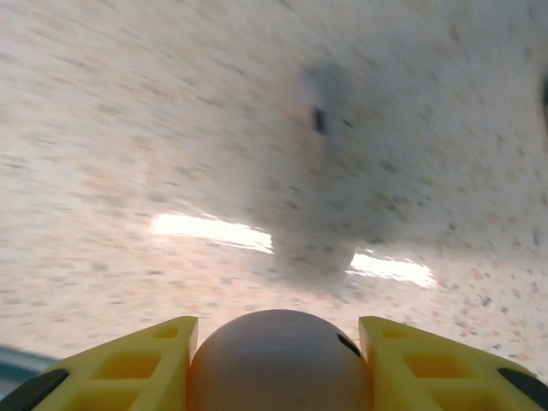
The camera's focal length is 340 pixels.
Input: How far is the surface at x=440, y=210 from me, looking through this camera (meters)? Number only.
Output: 0.118
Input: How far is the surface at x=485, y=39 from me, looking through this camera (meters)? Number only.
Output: 0.100
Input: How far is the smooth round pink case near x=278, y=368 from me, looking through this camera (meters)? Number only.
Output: 0.072
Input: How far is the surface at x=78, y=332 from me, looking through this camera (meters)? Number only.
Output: 0.171
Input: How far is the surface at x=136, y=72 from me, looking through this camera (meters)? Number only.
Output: 0.123
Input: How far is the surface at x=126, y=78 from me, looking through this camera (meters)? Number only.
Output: 0.125
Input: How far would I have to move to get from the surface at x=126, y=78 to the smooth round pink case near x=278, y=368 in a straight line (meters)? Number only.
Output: 0.114
